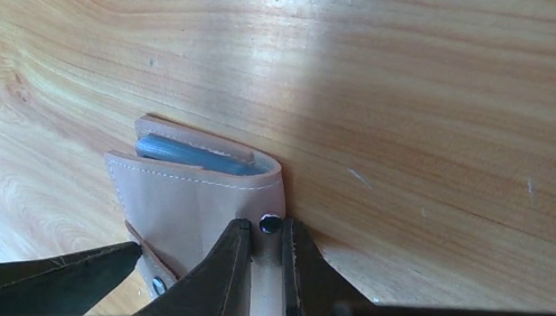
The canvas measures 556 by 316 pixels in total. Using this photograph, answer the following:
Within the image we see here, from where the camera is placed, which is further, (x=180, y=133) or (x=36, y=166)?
(x=36, y=166)

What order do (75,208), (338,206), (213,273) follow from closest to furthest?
(213,273) < (338,206) < (75,208)

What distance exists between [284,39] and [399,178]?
4.6cm

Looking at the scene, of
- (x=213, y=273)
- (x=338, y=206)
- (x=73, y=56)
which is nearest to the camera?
(x=213, y=273)

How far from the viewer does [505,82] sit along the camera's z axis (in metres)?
0.093

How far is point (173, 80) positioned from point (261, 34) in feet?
0.147

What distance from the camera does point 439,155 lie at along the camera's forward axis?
108 mm

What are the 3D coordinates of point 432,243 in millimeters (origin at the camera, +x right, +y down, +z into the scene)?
(38, 21, 119)

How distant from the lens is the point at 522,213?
10.1cm

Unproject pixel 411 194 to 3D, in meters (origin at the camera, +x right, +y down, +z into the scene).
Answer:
(0.032, 0.009, 0.117)

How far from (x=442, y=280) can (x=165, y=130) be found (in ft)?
0.346

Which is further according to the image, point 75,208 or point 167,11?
point 75,208

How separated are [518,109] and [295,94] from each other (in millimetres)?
55

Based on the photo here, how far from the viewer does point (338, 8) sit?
111 mm

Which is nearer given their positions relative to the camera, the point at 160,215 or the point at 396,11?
the point at 396,11

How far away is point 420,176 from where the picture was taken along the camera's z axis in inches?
4.48

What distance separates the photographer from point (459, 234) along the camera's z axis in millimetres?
113

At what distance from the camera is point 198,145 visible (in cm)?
16.4

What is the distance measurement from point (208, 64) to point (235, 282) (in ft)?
0.243

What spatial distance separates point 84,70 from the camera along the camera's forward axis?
197 millimetres

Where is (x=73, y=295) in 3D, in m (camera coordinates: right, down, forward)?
(-0.071, 0.048, 0.163)

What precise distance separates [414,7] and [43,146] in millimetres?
227

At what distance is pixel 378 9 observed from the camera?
0.104 metres
